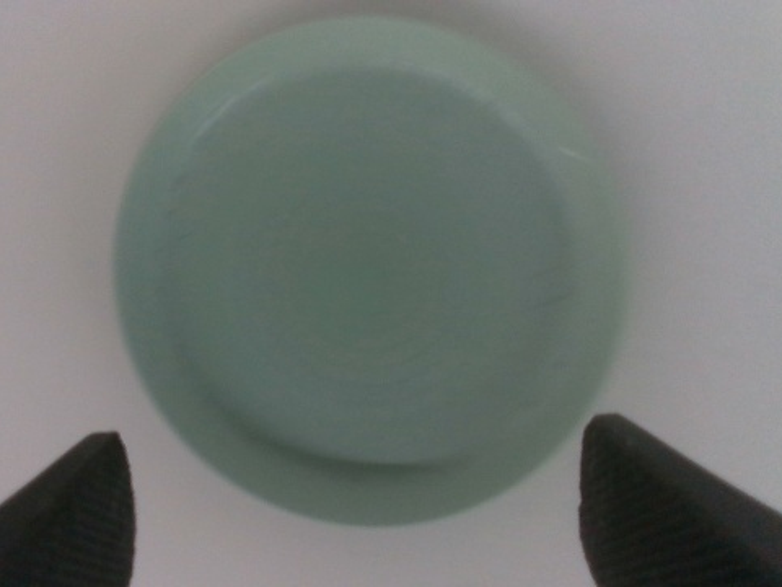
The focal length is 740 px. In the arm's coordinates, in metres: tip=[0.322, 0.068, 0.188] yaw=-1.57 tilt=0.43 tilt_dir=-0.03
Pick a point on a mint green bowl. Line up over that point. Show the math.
Mint green bowl: pixel (367, 260)
Spot straight below the gripper: (350, 392)
Gap right in the image ≈ 0.009 m
Gap up in the image ≈ 0.050 m
Image right, in the arm's axes = (cos(yaw), sin(yaw)) = (cos(-1.57), sin(-1.57)) = (0.001, -1.000)
Image up, in the arm's axes = (-sin(yaw), cos(yaw)) = (1.000, 0.001)
Move = gap right × image right + gap up × image up = 0.009 × (0.001, -1.000) + 0.050 × (1.000, 0.001) = (0.050, -0.009) m
Target = tip + move = (0.322, 0.068) + (0.050, -0.009) = (0.372, 0.059) m
Distance to move = √(0.050² + (-0.009)²) = 0.051 m
Lined up before moving (within 0.02 m)? 0.051 ≥ 0.02, so no
